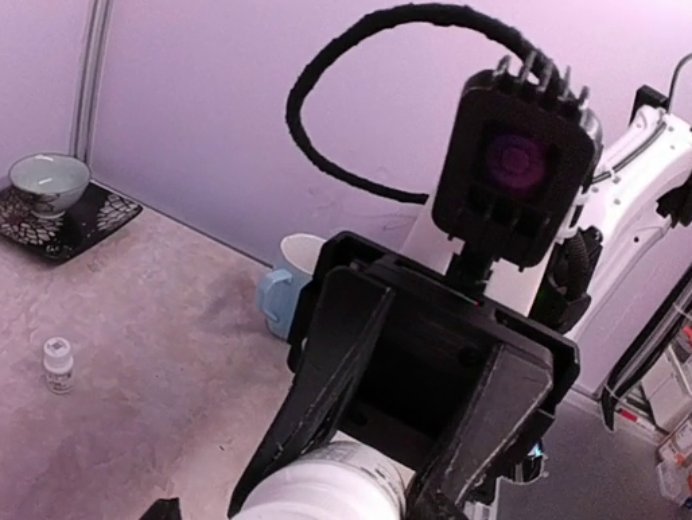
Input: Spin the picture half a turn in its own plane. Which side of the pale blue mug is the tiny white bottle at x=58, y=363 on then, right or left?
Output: Right.
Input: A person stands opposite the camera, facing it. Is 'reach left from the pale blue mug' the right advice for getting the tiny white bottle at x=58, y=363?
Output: No.
